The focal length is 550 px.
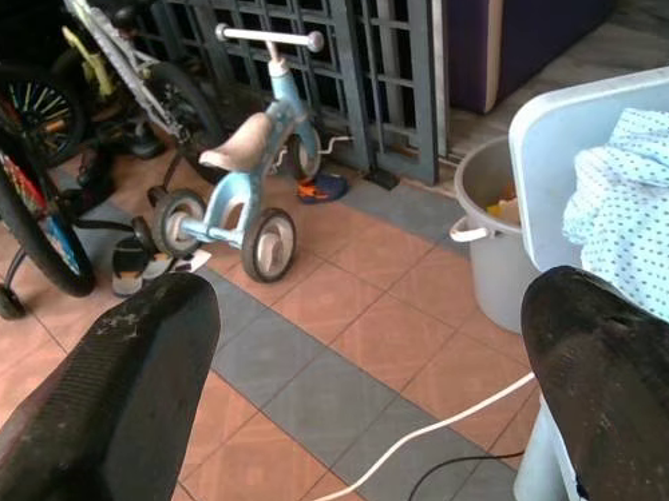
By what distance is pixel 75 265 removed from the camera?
4.218ft

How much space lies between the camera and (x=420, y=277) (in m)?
1.18

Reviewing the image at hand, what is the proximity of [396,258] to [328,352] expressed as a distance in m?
0.29

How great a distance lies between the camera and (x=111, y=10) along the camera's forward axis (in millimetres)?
1428

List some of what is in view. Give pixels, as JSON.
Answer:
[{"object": "white cable", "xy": [351, 488]}]

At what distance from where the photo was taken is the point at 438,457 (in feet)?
2.92

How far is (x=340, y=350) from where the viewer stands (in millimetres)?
1070

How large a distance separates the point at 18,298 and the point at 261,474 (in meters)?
0.78

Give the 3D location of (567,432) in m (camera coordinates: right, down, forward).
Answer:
(0.038, 0.030, 0.087)

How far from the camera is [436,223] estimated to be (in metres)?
1.29

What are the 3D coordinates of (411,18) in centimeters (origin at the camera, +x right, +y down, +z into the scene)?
(16.3, -49.2, 115.4)

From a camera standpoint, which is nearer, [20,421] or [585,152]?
[20,421]

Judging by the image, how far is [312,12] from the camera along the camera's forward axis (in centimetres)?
131.5

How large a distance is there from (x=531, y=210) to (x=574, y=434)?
45.0 centimetres

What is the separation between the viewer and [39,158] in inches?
50.80

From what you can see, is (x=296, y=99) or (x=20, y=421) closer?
(x=20, y=421)

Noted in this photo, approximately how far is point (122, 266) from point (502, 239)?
0.90m

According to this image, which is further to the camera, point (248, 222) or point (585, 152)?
point (248, 222)
